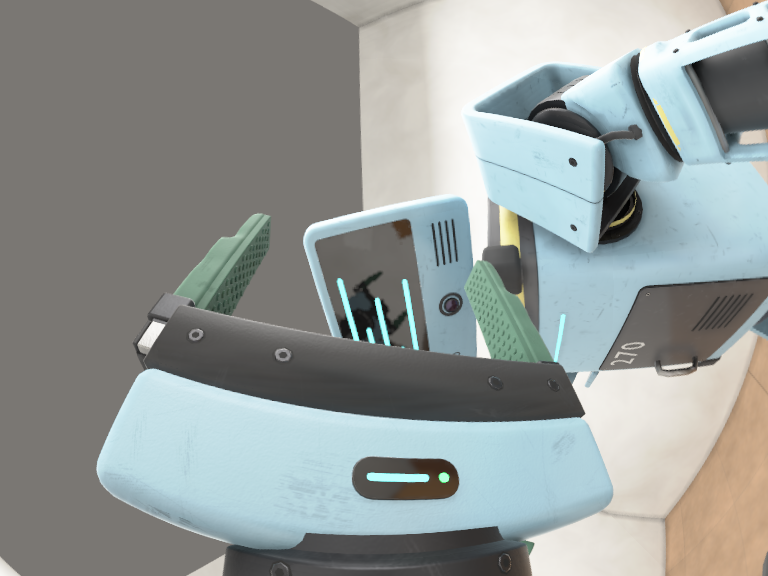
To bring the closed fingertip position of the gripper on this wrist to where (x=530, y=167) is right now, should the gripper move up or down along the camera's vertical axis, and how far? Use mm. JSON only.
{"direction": "up", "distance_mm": 75}

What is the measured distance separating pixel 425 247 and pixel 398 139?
5.048 feet

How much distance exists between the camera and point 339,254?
0.36 m

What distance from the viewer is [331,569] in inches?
0.95

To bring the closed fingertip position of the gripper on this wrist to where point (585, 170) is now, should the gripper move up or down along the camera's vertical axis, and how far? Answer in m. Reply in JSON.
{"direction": "up", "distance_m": 0.058}

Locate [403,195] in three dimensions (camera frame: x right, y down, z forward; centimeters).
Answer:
(11.9, -56.4, 172.1)

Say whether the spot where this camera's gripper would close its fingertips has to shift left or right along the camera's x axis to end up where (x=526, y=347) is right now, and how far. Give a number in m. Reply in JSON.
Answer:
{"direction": "right", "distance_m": 0.060}

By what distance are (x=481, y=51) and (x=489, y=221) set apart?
5.274 ft

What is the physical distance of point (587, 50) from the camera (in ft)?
2.87

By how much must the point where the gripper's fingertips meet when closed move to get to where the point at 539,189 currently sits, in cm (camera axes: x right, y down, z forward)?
(13.1, -6.1, 5.3)

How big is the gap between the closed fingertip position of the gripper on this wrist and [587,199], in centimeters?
15.5

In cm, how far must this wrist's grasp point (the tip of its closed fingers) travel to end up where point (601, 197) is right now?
16.4

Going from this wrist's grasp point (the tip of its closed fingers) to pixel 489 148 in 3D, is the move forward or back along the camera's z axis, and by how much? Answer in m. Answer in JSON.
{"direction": "forward", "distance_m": 0.069}

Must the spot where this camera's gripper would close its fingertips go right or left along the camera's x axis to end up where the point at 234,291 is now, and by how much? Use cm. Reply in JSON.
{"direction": "left", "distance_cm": 5.2}

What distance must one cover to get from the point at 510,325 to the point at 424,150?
1685 mm

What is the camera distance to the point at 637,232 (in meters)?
0.21

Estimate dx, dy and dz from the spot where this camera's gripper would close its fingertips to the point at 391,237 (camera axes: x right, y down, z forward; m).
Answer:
(0.015, -0.046, 0.216)

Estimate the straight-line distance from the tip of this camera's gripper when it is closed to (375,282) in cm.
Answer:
23.6

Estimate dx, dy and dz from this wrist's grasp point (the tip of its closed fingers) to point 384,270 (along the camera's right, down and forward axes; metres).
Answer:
(0.006, -0.004, 0.232)

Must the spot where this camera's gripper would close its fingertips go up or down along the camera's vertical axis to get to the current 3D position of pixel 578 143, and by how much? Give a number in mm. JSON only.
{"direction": "up", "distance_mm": 72}
